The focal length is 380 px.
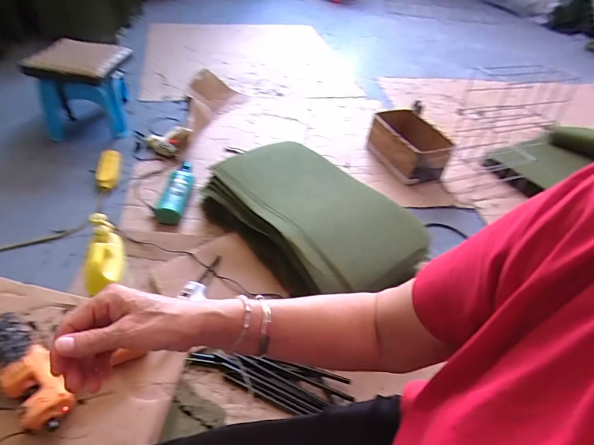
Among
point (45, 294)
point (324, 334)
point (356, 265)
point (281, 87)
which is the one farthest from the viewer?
point (281, 87)

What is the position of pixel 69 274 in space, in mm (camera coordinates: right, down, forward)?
(-625, 141, 980)

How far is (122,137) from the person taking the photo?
1423 millimetres

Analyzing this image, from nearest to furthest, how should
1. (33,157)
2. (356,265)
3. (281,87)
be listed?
1. (356,265)
2. (33,157)
3. (281,87)

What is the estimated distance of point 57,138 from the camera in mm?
1321

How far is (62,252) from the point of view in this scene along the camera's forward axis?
3.181ft

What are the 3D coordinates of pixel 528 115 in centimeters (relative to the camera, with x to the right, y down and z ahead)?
(72.6, -33.8, 125.2)

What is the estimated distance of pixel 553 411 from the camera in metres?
0.211

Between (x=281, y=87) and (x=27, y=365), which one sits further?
(x=281, y=87)

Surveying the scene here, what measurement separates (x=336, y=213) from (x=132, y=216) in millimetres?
614

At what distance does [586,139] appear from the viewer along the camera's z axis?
154.3 centimetres

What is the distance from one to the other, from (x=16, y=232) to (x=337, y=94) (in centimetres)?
144.1

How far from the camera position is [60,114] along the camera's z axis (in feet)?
4.258

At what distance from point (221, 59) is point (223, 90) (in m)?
0.360

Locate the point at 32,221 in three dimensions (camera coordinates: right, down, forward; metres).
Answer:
(-0.811, -0.005, 1.086)

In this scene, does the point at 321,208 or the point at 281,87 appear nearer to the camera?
the point at 321,208

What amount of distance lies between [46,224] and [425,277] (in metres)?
1.173

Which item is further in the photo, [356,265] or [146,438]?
[356,265]

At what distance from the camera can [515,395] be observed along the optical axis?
0.233 m

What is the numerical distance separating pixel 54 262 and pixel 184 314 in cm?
84.2

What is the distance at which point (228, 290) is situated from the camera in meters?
0.950

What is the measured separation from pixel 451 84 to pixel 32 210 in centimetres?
198.0

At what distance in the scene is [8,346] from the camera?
41.5cm
